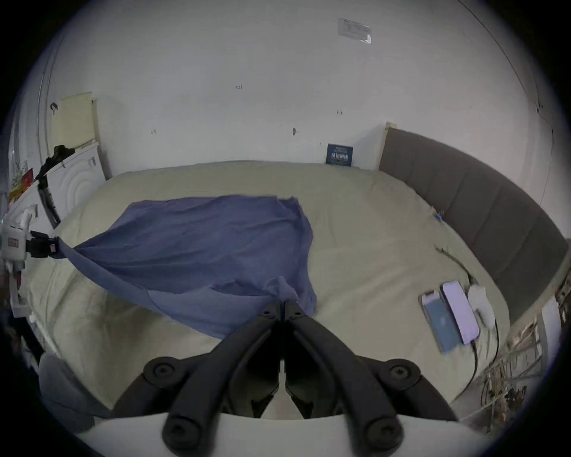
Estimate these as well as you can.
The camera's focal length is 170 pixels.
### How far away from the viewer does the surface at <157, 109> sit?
Estimated at 72.4 cm.

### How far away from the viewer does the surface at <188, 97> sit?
Estimated at 72.5 cm.

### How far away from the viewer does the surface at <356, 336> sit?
Estimated at 21.8 cm.

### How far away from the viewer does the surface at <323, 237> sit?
Estimated at 39.7 cm.

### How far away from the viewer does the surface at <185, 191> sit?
Estimated at 58.4 cm.

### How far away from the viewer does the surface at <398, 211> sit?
Estimated at 49.5 cm.

